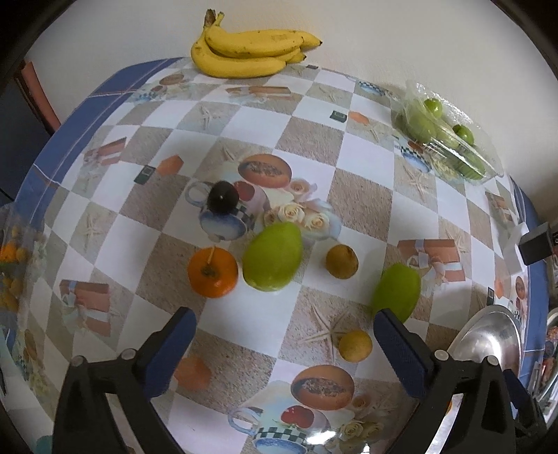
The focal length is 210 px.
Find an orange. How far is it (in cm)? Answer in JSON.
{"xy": [212, 270], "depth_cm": 13.4}
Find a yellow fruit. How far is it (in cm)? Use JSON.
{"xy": [355, 345], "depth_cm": 13.3}
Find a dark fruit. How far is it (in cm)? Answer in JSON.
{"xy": [223, 194], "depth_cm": 16.0}
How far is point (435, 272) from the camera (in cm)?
17.5
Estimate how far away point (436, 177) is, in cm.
21.6
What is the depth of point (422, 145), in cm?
23.7
